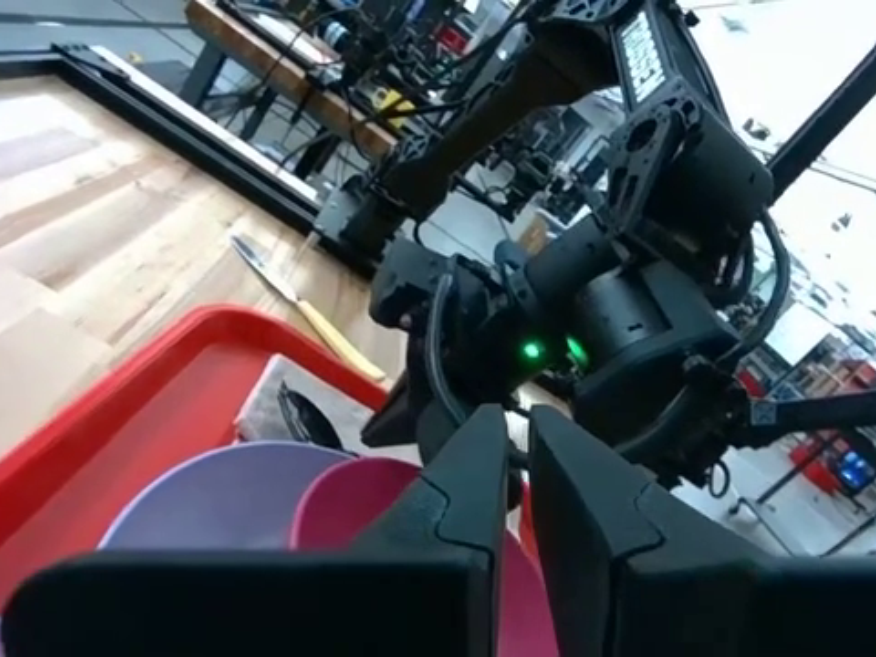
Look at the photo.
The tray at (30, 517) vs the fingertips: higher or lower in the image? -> lower
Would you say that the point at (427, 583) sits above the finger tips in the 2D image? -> no
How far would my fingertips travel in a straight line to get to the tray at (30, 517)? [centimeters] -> ~25.5 centimeters
